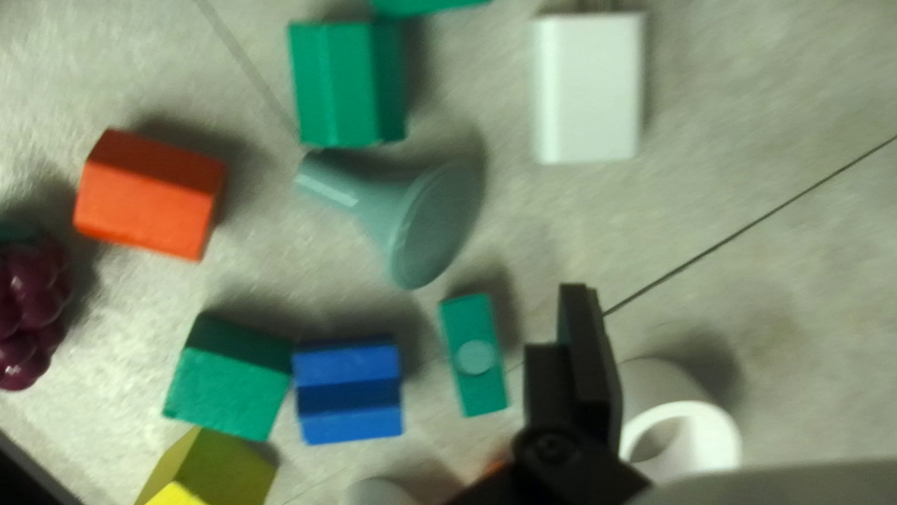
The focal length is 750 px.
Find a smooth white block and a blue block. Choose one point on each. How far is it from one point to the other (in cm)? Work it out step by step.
Smooth white block: at (584, 44), depth: about 26.8 cm
Blue block: at (347, 371), depth: about 29.0 cm
Gap across the image: about 15.0 cm
Depth gap = 29.0 - 26.8 = 2.2 cm
Distance = sqrt(gap across the image^2 + depth gap^2) = sqrt(15.0^2 + 2.2^2) = 15.2 cm
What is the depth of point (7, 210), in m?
0.28
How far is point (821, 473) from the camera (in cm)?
8.1
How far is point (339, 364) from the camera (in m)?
0.29
